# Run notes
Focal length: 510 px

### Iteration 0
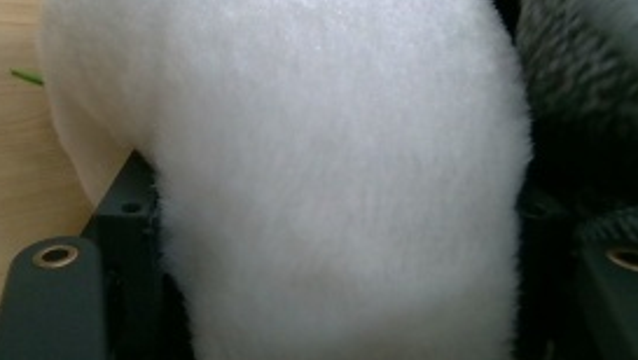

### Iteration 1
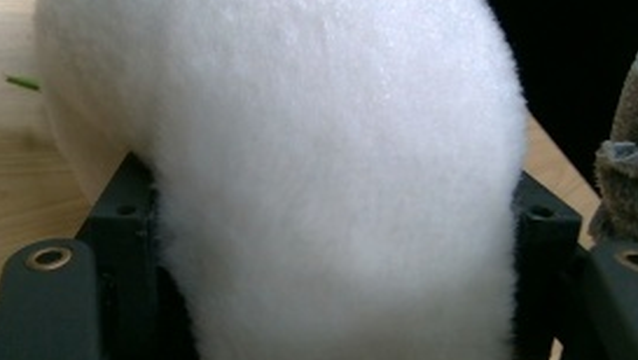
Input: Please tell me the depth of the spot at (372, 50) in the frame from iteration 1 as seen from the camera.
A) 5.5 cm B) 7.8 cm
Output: B
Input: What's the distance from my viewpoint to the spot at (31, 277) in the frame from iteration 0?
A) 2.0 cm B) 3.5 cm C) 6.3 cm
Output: C
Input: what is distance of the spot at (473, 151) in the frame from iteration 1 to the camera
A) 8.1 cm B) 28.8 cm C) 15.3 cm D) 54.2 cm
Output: A
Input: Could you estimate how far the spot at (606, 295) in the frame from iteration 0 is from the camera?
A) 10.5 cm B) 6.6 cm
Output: B
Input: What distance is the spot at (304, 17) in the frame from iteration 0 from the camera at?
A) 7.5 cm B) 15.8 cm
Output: A
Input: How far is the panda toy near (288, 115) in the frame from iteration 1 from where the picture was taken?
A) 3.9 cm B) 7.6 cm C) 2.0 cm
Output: B
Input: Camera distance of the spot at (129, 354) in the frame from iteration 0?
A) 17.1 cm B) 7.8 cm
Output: B
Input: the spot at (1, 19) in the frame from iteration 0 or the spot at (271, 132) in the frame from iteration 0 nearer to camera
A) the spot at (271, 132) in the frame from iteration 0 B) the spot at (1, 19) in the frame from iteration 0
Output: A
